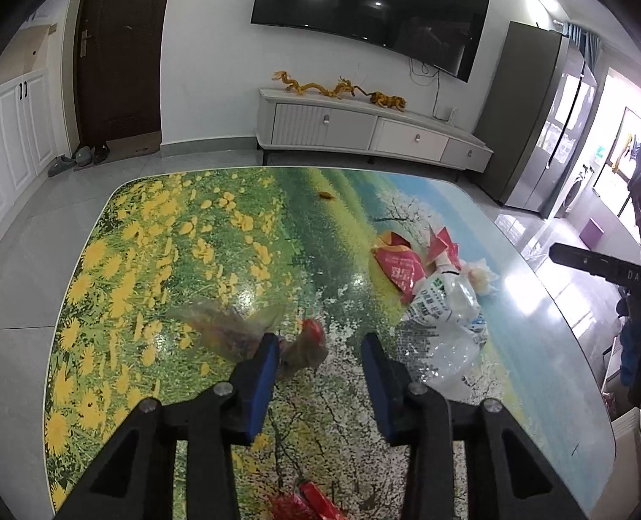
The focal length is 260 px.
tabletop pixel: 164,241
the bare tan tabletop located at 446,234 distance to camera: Not in the image.
